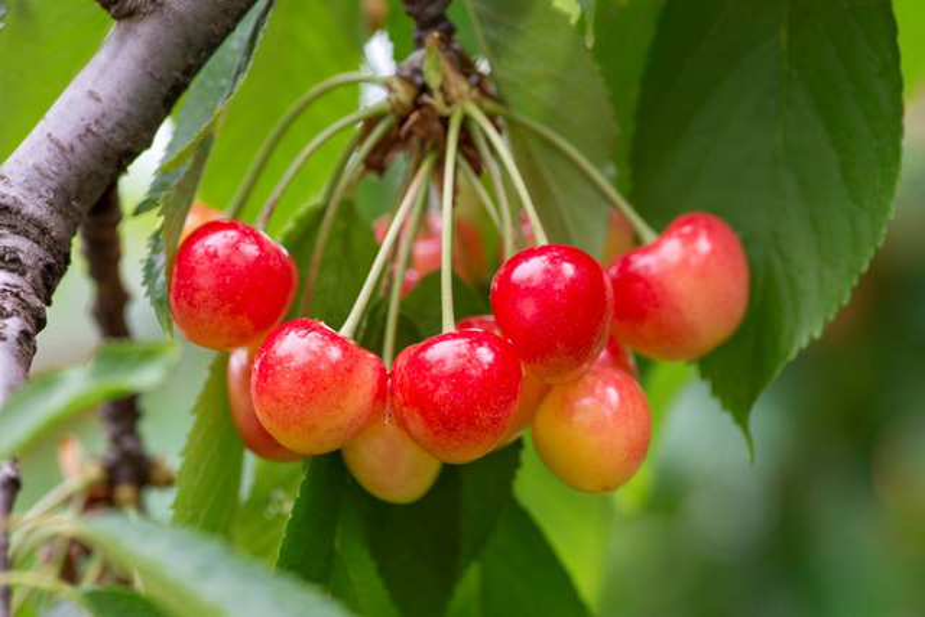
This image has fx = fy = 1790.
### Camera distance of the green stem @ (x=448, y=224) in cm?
30.0

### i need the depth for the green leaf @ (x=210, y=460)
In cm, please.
32.8

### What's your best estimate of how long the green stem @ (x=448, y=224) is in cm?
3.6

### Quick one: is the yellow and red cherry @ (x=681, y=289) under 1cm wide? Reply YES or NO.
NO

